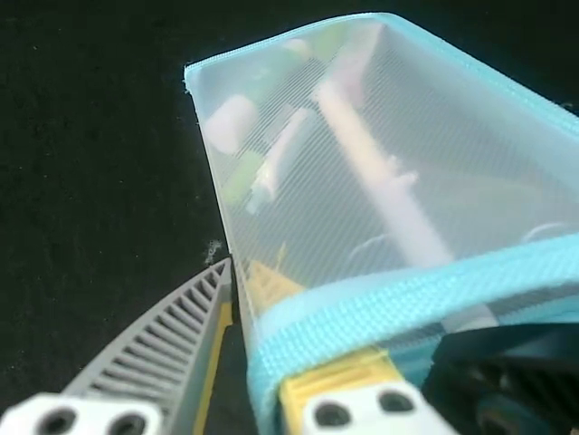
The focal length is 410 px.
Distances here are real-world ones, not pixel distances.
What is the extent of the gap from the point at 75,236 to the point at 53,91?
95 mm

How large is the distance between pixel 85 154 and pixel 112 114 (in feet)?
0.100

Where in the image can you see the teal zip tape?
[389, 294]

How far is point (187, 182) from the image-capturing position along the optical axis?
261 millimetres

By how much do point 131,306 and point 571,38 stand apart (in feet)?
1.039

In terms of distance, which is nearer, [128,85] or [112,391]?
[112,391]

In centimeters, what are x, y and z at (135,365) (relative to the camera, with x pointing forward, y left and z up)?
(8.6, 3.0, -3.2)

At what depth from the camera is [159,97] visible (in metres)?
0.263

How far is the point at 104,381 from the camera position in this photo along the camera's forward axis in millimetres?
80

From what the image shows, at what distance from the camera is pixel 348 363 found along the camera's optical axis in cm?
8.3

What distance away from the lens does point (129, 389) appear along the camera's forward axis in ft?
0.258

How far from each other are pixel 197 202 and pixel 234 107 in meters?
0.063

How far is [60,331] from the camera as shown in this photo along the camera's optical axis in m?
0.259

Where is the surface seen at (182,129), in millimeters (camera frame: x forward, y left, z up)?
(262, 62, 53)

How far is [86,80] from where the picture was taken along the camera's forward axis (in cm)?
26.5

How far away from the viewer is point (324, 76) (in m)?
0.258

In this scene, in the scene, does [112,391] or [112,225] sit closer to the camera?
[112,391]
